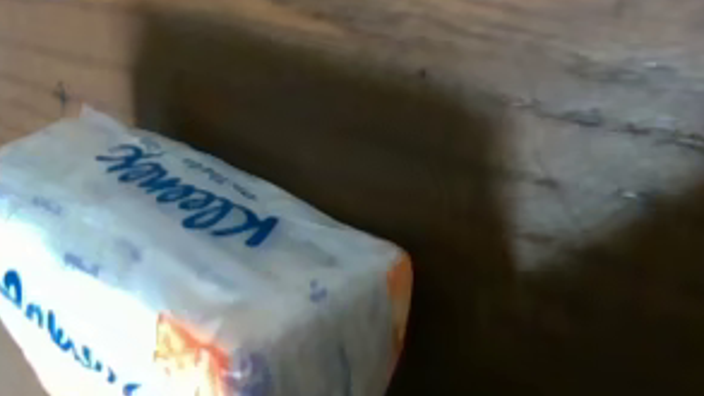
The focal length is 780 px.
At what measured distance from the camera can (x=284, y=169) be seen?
0.089 meters

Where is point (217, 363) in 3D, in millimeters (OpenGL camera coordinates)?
(-11, -14, -64)

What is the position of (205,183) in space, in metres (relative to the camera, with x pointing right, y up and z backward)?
(-0.017, 0.002, -0.087)

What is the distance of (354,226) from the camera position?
84 mm

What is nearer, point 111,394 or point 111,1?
point 111,394

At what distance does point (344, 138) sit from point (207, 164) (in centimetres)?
2.0

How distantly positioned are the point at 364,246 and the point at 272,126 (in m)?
0.019

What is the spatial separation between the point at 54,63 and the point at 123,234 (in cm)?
5.2

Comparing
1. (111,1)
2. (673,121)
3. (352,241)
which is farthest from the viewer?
(111,1)

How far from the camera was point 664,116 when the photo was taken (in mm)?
58

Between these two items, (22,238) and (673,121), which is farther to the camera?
(22,238)

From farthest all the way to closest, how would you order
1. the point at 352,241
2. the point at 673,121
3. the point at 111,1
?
the point at 111,1 → the point at 352,241 → the point at 673,121

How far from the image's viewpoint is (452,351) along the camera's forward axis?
0.266 ft

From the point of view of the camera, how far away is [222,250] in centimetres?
7.5

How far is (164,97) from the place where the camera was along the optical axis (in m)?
0.100

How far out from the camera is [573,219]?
2.61 inches

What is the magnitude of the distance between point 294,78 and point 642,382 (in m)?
0.044

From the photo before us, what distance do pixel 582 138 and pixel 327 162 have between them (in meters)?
0.029

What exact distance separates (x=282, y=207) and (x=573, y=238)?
3.1cm

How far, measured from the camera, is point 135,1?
0.319 feet

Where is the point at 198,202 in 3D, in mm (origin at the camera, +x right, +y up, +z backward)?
(-17, -1, -83)

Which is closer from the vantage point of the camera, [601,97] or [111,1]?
[601,97]

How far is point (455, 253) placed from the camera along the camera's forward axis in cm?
7.6
